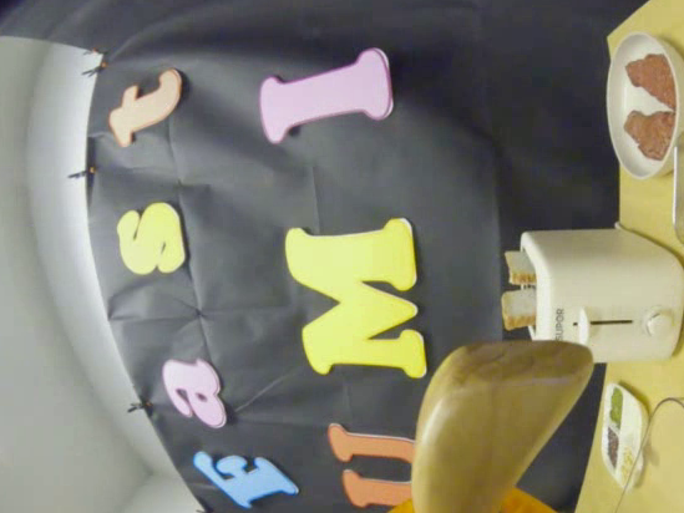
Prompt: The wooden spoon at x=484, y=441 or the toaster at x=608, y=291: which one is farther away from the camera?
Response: The toaster sits farther back.

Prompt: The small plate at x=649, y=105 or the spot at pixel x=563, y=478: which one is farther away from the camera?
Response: The spot at pixel x=563, y=478 sits farther back.

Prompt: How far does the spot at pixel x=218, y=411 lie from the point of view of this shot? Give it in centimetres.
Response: 106.8 cm or so.

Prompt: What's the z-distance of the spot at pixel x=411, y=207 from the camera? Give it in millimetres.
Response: The camera is 720 mm from the spot at pixel x=411, y=207.

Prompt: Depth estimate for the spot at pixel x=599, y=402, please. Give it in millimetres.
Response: It's roughly 616 mm from the lens.

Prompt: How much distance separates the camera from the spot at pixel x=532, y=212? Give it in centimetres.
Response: Maybe 62.7 cm.

